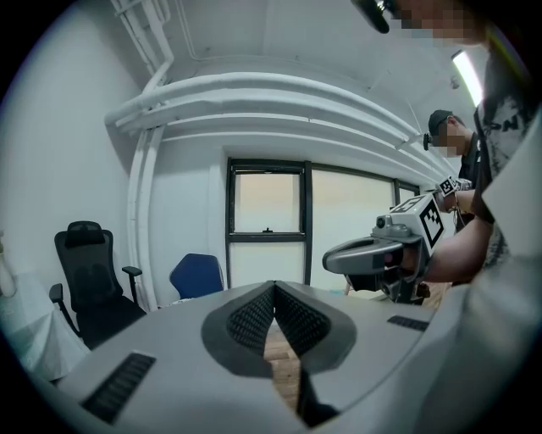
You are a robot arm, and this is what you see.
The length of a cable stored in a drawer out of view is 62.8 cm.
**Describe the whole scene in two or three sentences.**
A fisheye view shows a white-walled room with pipes overhead, dark-framed windows at the back and a couple of chairs. On the right, people are standing, and a grey handheld device with a black-and-white patterned marker is being held. The dark, textured jaws of a gripper fill the lower foreground.

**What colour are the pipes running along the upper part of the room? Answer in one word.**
White

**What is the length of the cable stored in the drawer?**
The cable is 62.8 cm long.

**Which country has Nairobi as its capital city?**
Kenya

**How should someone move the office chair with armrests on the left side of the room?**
Hold its backrest or armrests and move it gently.

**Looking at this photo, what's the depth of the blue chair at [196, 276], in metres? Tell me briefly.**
0.84 metres from the camera.

